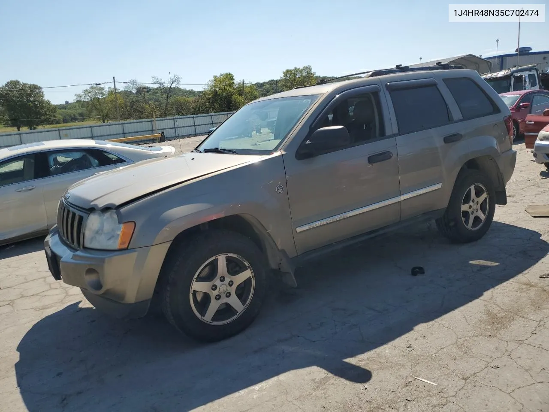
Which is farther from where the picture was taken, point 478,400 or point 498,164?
point 498,164

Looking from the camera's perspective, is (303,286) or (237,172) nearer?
(237,172)

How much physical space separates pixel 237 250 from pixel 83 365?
1.44 meters

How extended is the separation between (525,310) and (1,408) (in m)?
3.90

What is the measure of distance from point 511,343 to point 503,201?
2.70 meters

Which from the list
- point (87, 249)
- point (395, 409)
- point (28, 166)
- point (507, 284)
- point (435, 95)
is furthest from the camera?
point (28, 166)

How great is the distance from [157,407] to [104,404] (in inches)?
14.4

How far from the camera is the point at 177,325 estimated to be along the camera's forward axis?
3.35 meters

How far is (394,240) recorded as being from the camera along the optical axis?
18.8 ft

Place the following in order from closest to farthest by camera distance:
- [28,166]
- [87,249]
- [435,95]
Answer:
[87,249], [435,95], [28,166]

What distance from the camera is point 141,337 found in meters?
3.81

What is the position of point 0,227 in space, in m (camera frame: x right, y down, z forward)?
(-3.95, 0.31, 6.57)

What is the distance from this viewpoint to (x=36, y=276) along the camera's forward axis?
220 inches

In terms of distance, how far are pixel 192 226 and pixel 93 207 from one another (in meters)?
0.74

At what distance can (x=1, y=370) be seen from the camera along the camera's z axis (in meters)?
3.47

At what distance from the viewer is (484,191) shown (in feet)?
17.1

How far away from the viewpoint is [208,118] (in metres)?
44.6

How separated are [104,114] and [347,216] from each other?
82.2 metres

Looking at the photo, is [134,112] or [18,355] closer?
[18,355]

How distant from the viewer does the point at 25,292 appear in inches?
200

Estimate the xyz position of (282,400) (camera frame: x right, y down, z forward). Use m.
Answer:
(0.05, 1.19, 2.79)

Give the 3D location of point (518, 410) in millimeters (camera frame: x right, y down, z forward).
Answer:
(1351, 1130, 2525)

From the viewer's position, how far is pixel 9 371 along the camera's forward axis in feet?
11.3
